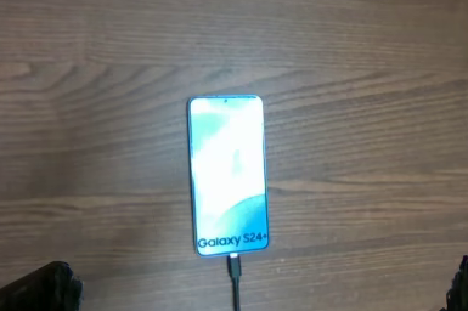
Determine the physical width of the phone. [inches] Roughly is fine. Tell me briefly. To fit around the phone, the fingers should spread 3 inches.
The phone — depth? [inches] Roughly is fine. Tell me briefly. The range from the camera to the phone is 16 inches.
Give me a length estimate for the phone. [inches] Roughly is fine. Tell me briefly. Taking its longest dimension, the phone measures about 6 inches.
